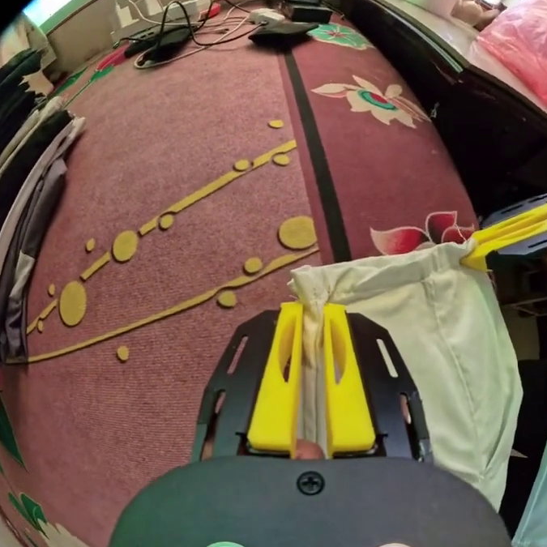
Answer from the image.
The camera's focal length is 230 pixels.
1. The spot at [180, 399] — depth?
155 millimetres
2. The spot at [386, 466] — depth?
38 millimetres
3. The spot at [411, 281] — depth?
162 millimetres
